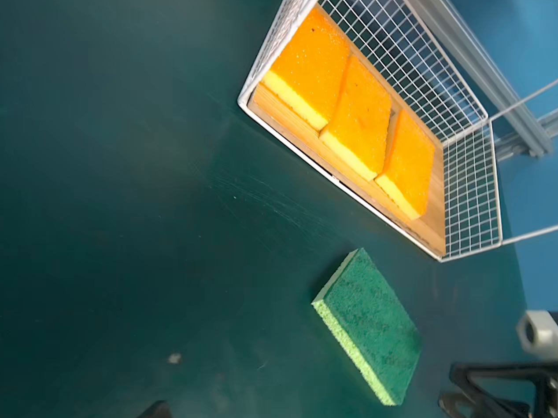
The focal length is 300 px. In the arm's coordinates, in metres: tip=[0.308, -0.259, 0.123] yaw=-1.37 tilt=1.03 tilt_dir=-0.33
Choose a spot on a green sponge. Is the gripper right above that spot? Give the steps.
Green sponge: at (361, 311)
Spot straight below the gripper: (202, 374)
Error right in the picture ≈ 0.118 m
Error up in the picture ≈ 0.039 m
Picture right, in the arm's axes = (cos(yaw), sin(yaw)) = (cos(-1.37), sin(-1.37)) = (0.199, -0.980)
Picture up, in the arm's axes = (-sin(yaw), cos(yaw)) = (0.980, 0.199)
Move = error right * picture right + error up * picture up = 0.118 * (0.199, -0.980) + 0.039 * (0.980, 0.199) = (0.062, -0.108) m
Target = tip + move = (0.308, -0.259) + (0.062, -0.108) = (0.370, -0.367) m
Distance to move = sqrt(0.062^2 + (-0.108)^2) = 0.125 m
Lined up (within 0.02 m)? 0.125 >= 0.02, so no
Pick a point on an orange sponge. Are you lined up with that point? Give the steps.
Orange sponge: at (405, 177)
Spot straight below the gripper: (202, 374)
Error right in the picture ≈ 0.177 m
Error up in the picture ≈ 0.171 m
Picture right, in the arm's axes = (cos(yaw), sin(yaw)) = (cos(-1.37), sin(-1.37)) = (0.199, -0.980)
Picture up, in the arm's axes = (-sin(yaw), cos(yaw)) = (0.980, 0.199)
Move = error right * picture right + error up * picture up = 0.177 * (0.199, -0.980) + 0.171 * (0.980, 0.199) = (0.203, -0.139) m
Target = tip + move = (0.308, -0.259) + (0.203, -0.139) = (0.511, -0.398) m
Distance to move = sqrt(0.203^2 + (-0.139)^2) = 0.246 m
Lined up (within 0.02 m)? 0.246 >= 0.02, so no
